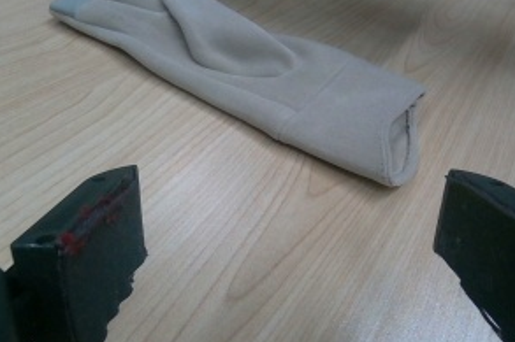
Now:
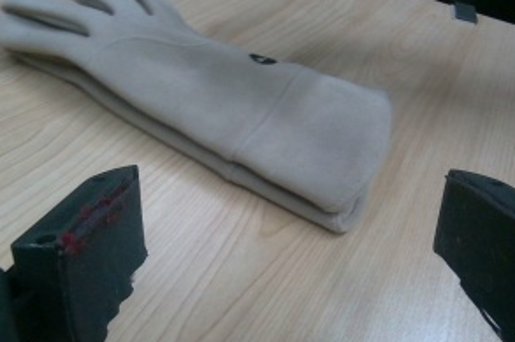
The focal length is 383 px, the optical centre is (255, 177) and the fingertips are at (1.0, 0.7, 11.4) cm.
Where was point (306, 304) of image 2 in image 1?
[355, 261]
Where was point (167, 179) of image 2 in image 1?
[215, 139]
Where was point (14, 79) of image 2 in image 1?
[64, 44]
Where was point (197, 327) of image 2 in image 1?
[248, 278]
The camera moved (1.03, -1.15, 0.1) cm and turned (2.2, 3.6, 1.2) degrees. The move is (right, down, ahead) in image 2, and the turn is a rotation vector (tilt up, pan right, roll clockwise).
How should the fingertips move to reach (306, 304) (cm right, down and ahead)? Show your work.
In image 1: (355, 261)
Lens distortion: small
Without the rotation = (355, 261) rotated by (-2.2, -3.6, -1.2) degrees = (332, 273)
Shift in y = 273 - 304 = -31 px
Pixels from centre = 273 - 177 = 96 px
Depth = (focal length × move down - pixels from centre × move ahead) / shift = (383 × (-1.15) - 96 × 0.1) / (-31) = (-440.45 - 9.6) / (-31) = -450.05 / (-31) = 14.5 cm
Right of the camera = (x - centre x) × depth / focal length = (306 - 255) × 14.5 / 383 = 1.9 cm
Down from the camera = (y - centre y) × depth / focal length = (304 - 177) × 14.5 / 383 = 4.8 cm
Offset = (right, down, depth) - fingertips = (1.9, 4.8, 14.5) - (1.0, 0.7, 11.4) = (0.9, 4.1, 3.1) cm
Would closing now pinch that exact spot? no
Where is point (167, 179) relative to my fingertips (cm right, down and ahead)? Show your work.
In image 1: (215, 139)
Lens distortion: small
Without the rotation = (215, 139) rotated by (-2.2, -3.6, -1.2) degrees = (190, 155)
Shift in y = 155 - 179 = -24 px
Pixels from centre = 155 - 177 = -22 px
Depth = (focal length × move down - pixels from centre × move ahead) / shift = (383 × (-1.15) - (-22) × 0.1) / (-24) = (-440.45 - (-2.2)) / (-24) = -438.25 / (-24) = 18.3 cm
Right of the camera = (x - centre x) × depth / focal length = (167 - 255) × 18.3 / 383 = -4.2 cm
Down from the camera = (y - centre y) × depth / focal length = (179 - 177) × 18.3 / 383 = 0.1 cm
Offset = (right, down, depth) - fingertips = (-4.2, 0.1, 18.3) - (1.0, 0.7, 11.4) = (-5.2, -0.6, 6.9) cm
Would closing now pinch that exact spot? no
